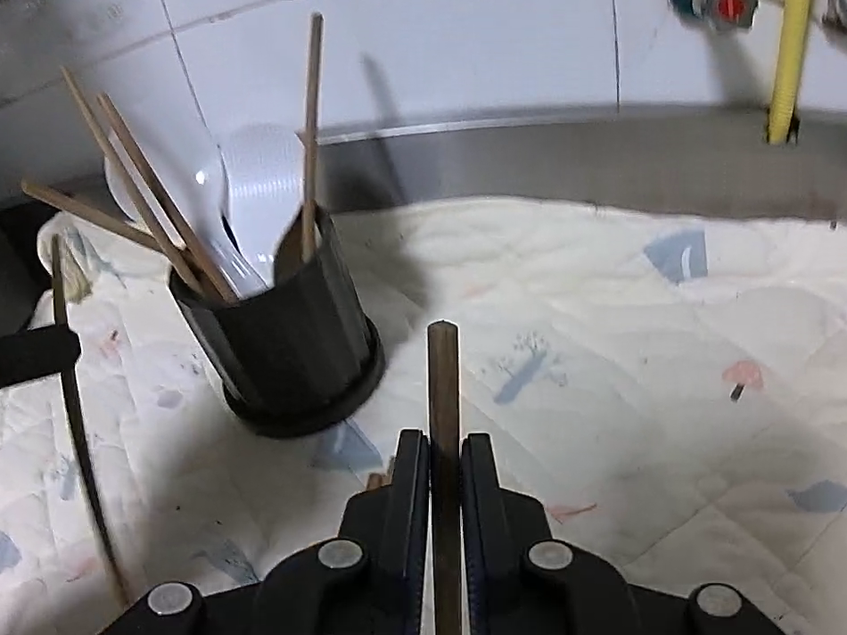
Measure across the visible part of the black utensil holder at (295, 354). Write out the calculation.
Physical size ≈ 9.5 cm
Opposite edges: (213, 364), (359, 303)
Size in pixels = √((359 − 213)² + (364 − 303)²) = 158 px
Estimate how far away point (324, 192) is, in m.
0.416
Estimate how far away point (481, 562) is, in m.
0.081
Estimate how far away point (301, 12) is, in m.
0.347
